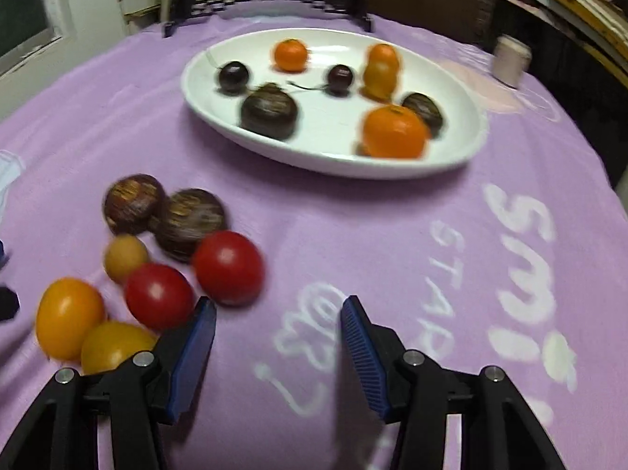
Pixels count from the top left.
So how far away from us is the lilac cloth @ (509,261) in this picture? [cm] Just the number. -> 13.8
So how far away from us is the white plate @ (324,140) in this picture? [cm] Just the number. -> 18.9
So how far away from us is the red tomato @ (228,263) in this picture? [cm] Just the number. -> 11.0
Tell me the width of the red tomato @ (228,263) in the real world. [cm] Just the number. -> 3.2
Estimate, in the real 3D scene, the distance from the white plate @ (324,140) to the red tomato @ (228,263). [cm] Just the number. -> 11.9
